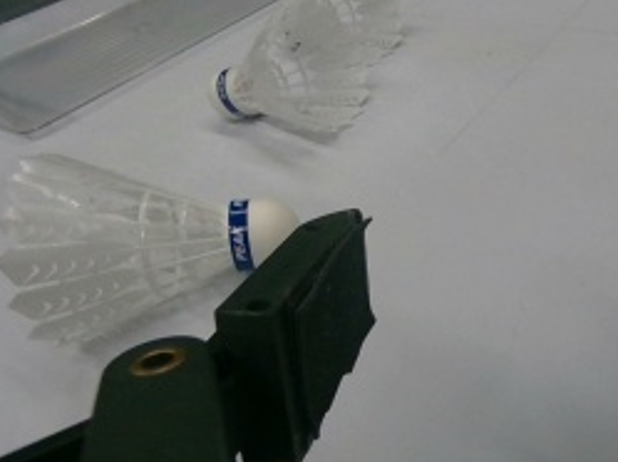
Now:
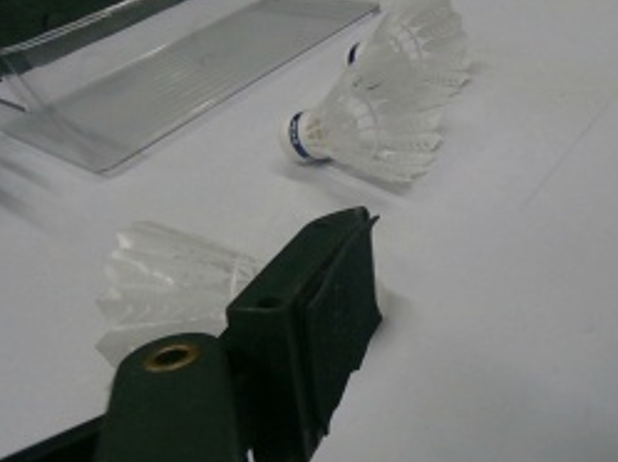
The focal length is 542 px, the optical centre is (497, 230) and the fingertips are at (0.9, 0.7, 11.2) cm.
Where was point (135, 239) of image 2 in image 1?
[40, 166]
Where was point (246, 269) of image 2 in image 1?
[159, 199]
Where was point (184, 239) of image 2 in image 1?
[95, 171]
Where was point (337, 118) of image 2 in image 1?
[265, 73]
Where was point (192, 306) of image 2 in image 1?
[98, 229]
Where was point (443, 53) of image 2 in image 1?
[375, 16]
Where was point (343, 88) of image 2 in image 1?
[272, 45]
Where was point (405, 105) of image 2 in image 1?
[334, 62]
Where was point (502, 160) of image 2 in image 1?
[427, 111]
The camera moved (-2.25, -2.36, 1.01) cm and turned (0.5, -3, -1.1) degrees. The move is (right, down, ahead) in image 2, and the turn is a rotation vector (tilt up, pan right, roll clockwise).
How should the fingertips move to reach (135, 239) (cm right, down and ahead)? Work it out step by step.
Same point in image 1: (40, 166)
Lens distortion: small
Without the rotation = (40, 166) rotated by (-0.5, 3, 1.1) degrees = (88, 165)
Disparity in y = 165 - 239 = -74 px
Pixels from centre = 165 - 230 = -65 px
Depth = (focal length * move down - pixels from centre * move ahead) / disparity = (542 * (-2.36) - (-65) * 1.01) / (-74) = (-1279.12 - (-65.65)) / (-74) = -1213.47 / (-74) = 16.4 cm
Right of the camera = (x - centre x) * depth / focal length = (135 - 497) * 16.4 / 542 = -11.0 cm
Down from the camera = (y - centre y) * depth / focal length = (239 - 230) * 16.4 / 542 = 0.3 cm
Offset = (right, down, depth) - fingertips = (-11.0, 0.3, 16.4) - (0.9, 0.7, 11.2) = (-11.9, -0.4, 5.2) cm
Is that point where the fingertips would close? no
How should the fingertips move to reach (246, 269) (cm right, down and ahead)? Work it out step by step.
Same point in image 1: (159, 199)
Lens distortion: small
Without the rotation = (159, 199) rotated by (-0.5, 3, 1.1) degrees = (198, 199)
Disparity in y = 199 - 269 = -70 px
Pixels from centre = 199 - 230 = -31 px
Depth = (focal length * move down - pixels from centre * move ahead) / disparity = (542 * (-2.36) - (-31) * 1.01) / (-70) = (-1279.12 - (-31.31)) / (-70) = -1247.81 / (-70) = 17.8 cm
Right of the camera = (x - centre x) * depth / focal length = (246 - 497) * 17.8 / 542 = -8.2 cm
Down from the camera = (y - centre y) * depth / focal length = (269 - 230) * 17.8 / 542 = 1.3 cm
Offset = (right, down, depth) - fingertips = (-8.2, 1.3, 17.8) - (0.9, 0.7, 11.2) = (-9.1, 0.6, 6.6) cm
Is that point where the fingertips would close? no
